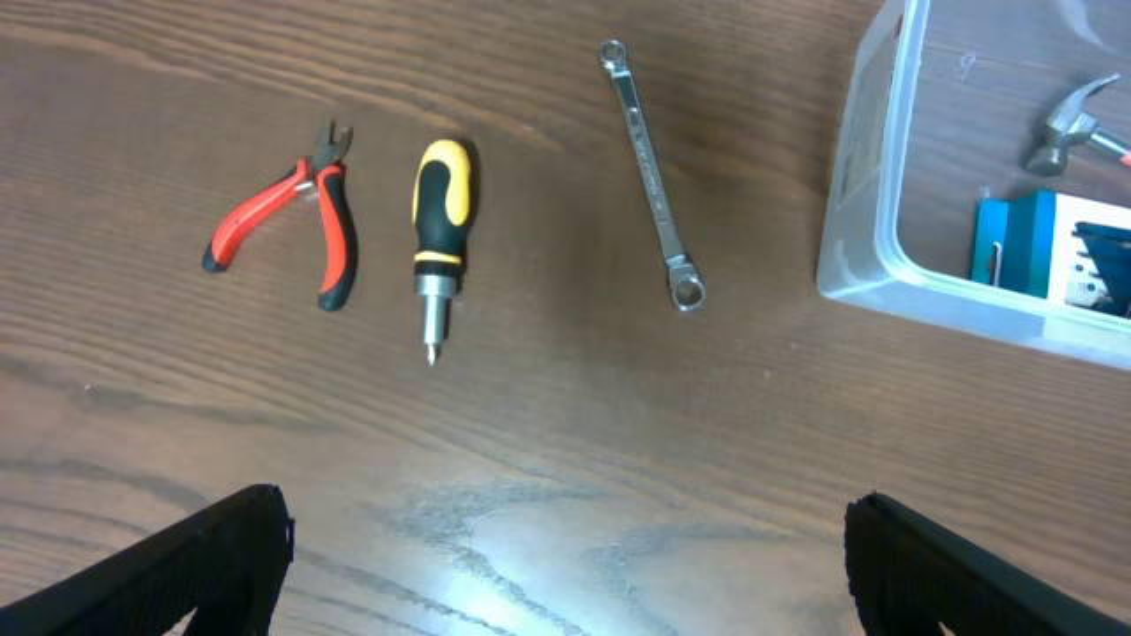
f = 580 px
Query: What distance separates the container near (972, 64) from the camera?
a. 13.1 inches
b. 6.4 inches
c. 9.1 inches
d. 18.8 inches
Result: a
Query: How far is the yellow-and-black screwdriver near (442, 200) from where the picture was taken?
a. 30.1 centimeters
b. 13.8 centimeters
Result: a
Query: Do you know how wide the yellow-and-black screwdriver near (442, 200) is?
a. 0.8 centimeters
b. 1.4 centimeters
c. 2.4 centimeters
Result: c
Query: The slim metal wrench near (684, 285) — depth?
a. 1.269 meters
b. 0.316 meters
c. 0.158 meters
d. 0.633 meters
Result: b
